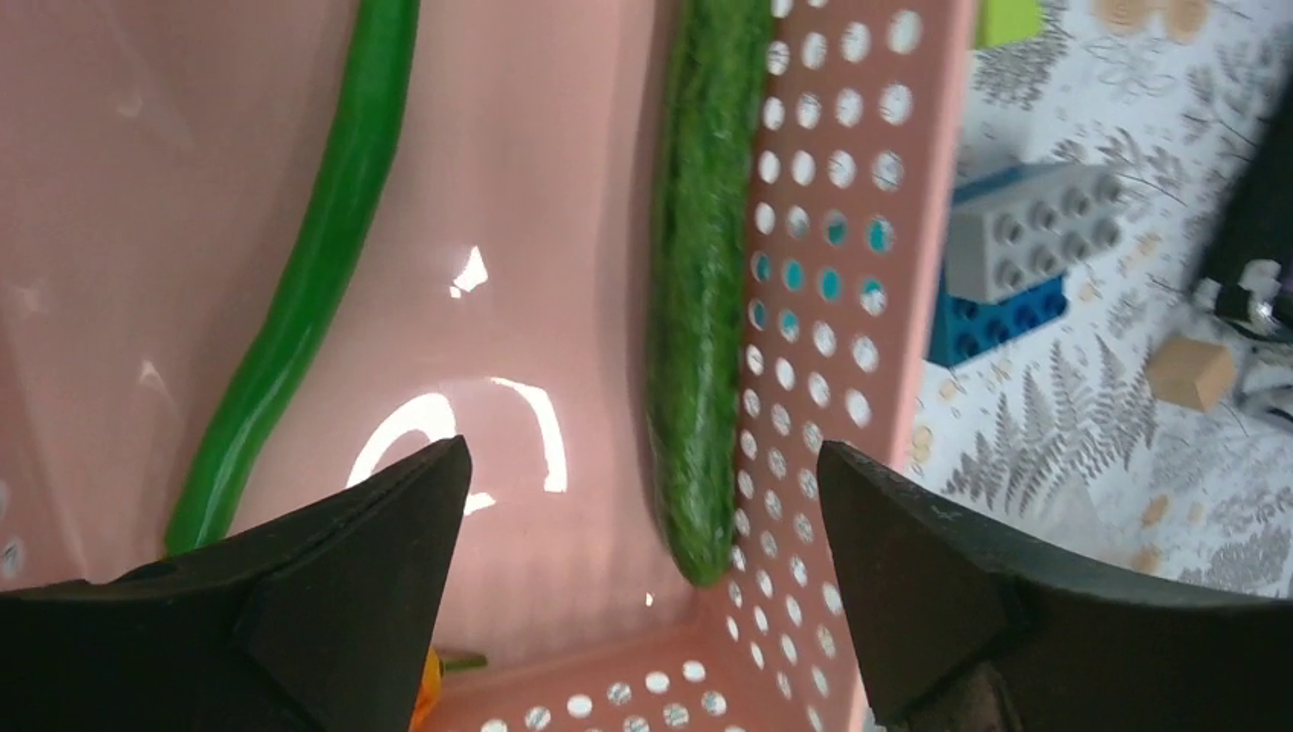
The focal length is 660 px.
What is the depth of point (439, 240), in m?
0.184
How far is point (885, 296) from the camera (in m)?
0.157
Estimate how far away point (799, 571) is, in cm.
20.2
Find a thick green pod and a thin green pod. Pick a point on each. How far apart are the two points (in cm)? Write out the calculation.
Thick green pod: at (700, 275), depth ≈ 18.8 cm
Thin green pod: at (305, 290), depth ≈ 16.5 cm
Gap in the image plane ≈ 10.2 cm
Depth gap = 18.8 − 16.5 = 2.3 cm
Total distance = √(gap in the image plane² + depth gap²) = √(10.2² + 2.3²) = 10.5 cm
